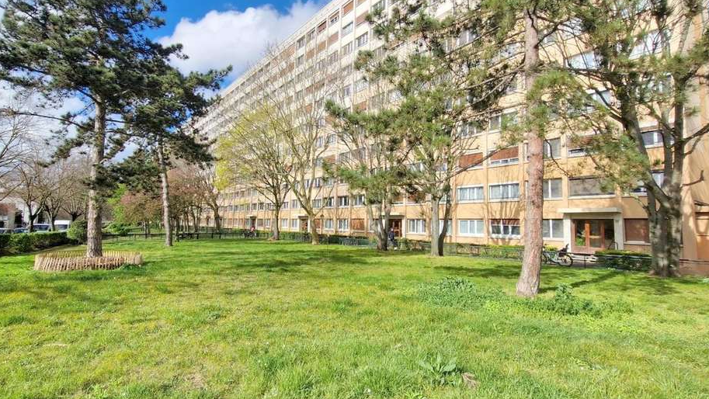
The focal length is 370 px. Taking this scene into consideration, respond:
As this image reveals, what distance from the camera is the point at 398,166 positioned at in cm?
1005

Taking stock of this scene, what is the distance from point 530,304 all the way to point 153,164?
13.6 metres

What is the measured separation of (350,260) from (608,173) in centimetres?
1113

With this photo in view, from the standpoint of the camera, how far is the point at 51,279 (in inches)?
401

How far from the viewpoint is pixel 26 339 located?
17.3 ft

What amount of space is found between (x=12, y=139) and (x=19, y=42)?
1479cm

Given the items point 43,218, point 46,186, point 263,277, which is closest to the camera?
point 263,277

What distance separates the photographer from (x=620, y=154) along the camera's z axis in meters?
9.95

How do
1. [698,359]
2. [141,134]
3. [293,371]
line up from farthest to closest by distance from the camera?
[141,134] > [698,359] > [293,371]

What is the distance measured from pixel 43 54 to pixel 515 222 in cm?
2945

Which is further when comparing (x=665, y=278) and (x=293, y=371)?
(x=665, y=278)

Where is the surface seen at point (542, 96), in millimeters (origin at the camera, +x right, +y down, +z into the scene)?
(4072, -2257, 8075)

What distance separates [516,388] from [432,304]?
4125 mm

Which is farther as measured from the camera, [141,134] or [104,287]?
[141,134]

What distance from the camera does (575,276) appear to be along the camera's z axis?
46.1 ft

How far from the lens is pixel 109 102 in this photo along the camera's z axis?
12.5 metres

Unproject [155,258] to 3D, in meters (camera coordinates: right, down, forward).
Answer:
(-9.49, 2.76, 17.12)

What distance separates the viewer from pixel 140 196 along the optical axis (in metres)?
39.1

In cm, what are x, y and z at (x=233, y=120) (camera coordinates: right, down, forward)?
(-1008, -658, 2963)

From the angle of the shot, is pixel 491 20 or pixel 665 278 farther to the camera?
pixel 665 278

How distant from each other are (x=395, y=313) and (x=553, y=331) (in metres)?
2.63

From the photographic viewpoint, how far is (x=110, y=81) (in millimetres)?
11307

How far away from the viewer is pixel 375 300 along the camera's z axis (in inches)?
336
